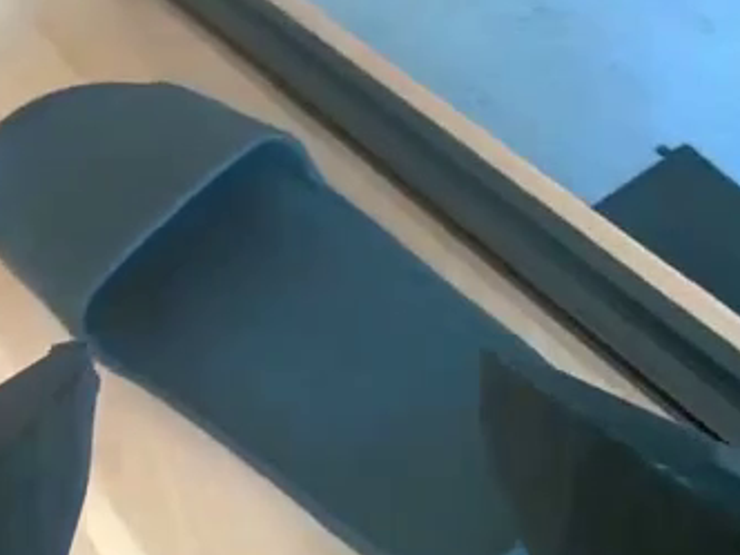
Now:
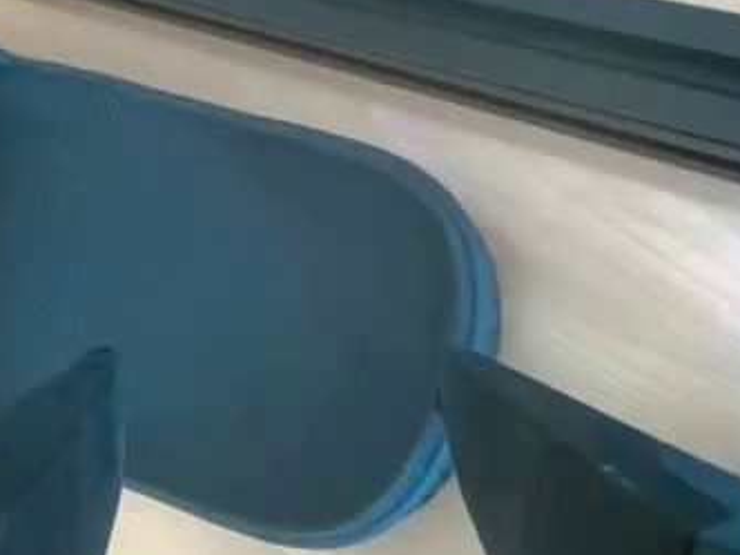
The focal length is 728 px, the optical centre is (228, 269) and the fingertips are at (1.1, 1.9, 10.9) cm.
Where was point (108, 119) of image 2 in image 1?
[364, 248]
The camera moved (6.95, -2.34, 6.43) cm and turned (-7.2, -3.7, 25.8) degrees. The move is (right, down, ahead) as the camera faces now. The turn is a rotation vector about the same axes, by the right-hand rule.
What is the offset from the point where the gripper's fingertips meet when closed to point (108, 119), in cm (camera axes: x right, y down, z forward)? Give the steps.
Same point in image 1: (364, 248)
Lens distortion: small
With the camera's turn undone = (364, 248) rotated by (7.2, 3.7, -25.8) degrees = (370, 88)
Shift in x = 370 − 108 = 262 px
Pixels from centre = 370 − 228 = 142 px
Depth = (focal length × move right − pixels from centre × move ahead) / shift = (728 × 6.95 − 142 × 6.43) / 262 = (5059.6 − 913.06) / 262 = 4146.54 / 262 = 15.8 cm
Right of the camera = (x − centre x) × depth / focal length = (108 − 228) × 15.8 / 728 = -2.6 cm
Down from the camera = (y − centre y) × depth / focal length = (119 − 269) × 15.8 / 728 = -3.3 cm
Offset = (right, down, depth) − fingertips = (-2.6, -3.3, 15.8) − (1.1, 1.9, 10.9) = (-3.7, -5.2, 4.9) cm
Is that point where the fingertips would close? no
